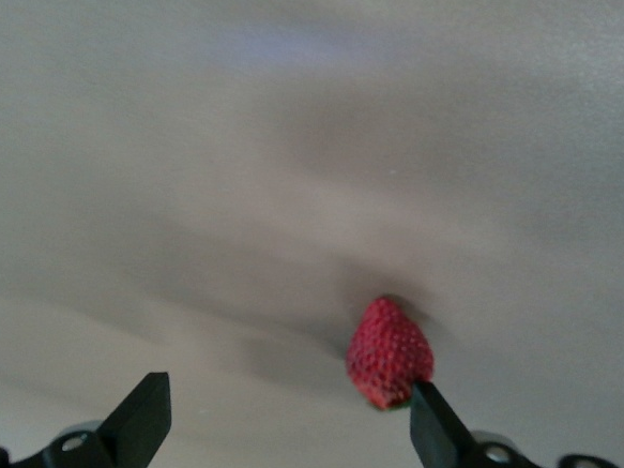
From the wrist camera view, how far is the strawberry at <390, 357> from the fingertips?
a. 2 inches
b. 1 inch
a.

